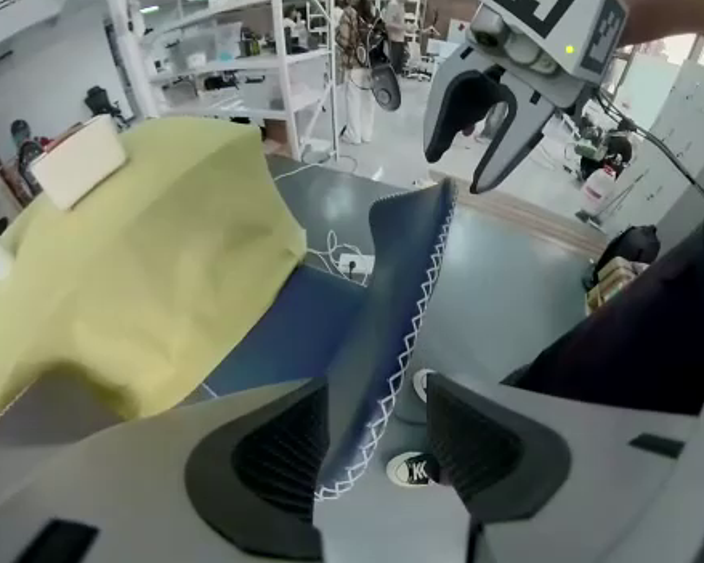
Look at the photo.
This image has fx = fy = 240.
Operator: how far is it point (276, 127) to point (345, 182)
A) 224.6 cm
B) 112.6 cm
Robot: B)
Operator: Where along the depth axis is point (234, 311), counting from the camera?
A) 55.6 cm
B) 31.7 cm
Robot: A)
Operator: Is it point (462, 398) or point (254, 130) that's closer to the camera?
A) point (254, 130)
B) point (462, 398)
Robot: B)
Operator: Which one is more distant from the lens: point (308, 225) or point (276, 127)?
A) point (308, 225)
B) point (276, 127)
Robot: B)
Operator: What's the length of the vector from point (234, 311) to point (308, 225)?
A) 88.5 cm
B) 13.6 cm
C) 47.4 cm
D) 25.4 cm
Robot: A)
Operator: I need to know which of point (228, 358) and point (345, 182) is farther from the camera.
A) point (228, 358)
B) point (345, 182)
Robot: B)
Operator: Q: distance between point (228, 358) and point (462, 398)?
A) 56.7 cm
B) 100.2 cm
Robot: A)
